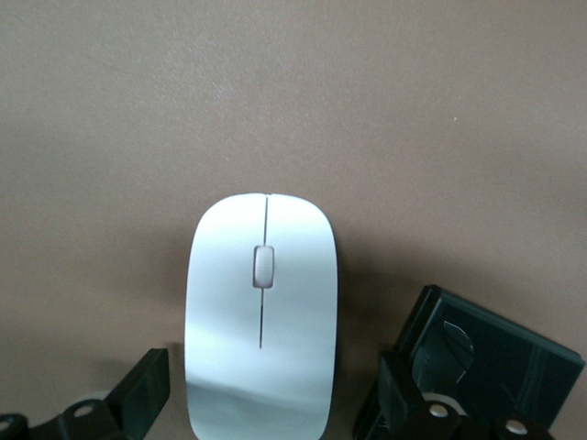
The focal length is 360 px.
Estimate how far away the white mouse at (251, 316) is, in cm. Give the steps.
Physical span ≈ 5.9 cm
Edge pixels: (186, 316), (336, 316)
Apparent span = 336 − 186 = 150 px
Distance from the camera = focal length × physical span / apparent span = 360 × 5.9 / 150 = 14.2 cm
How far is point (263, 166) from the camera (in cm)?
15.1
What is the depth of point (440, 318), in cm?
14.9
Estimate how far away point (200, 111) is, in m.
0.147
